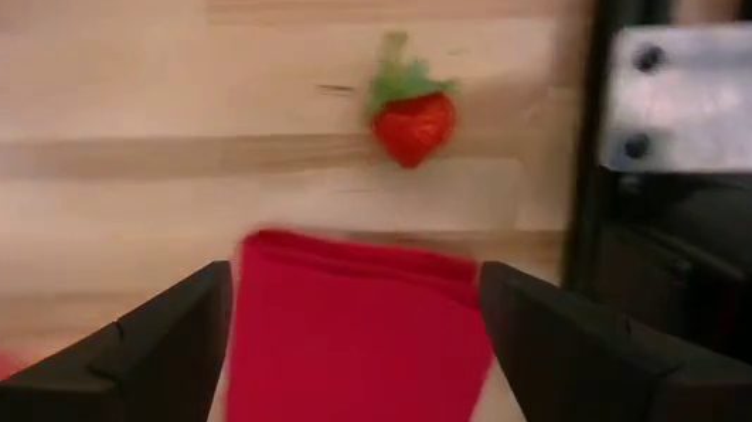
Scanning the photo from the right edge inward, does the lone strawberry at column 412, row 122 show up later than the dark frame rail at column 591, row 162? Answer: yes
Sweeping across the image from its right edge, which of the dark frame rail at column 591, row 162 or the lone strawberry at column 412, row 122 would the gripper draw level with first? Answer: the dark frame rail
